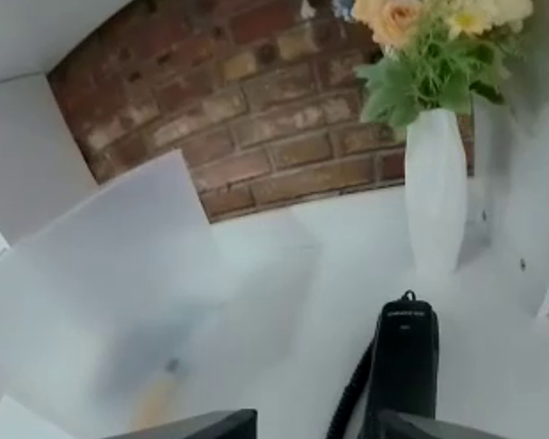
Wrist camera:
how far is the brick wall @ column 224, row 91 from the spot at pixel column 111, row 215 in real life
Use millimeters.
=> 319 mm or so.
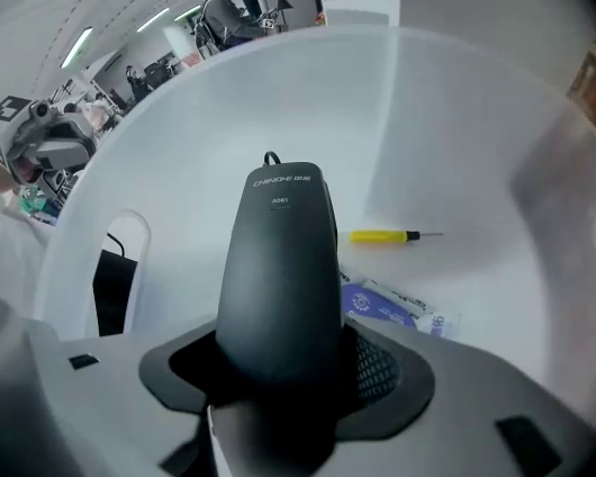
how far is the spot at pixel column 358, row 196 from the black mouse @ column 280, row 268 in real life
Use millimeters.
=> 230 mm or so.
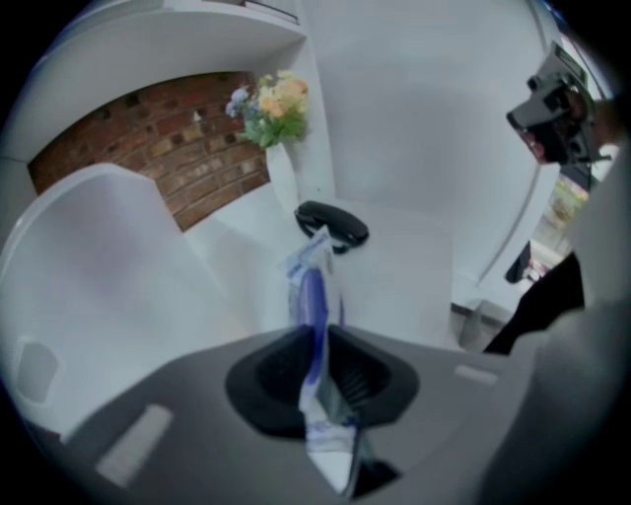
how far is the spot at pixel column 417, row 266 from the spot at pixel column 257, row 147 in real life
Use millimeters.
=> 664 mm or so.
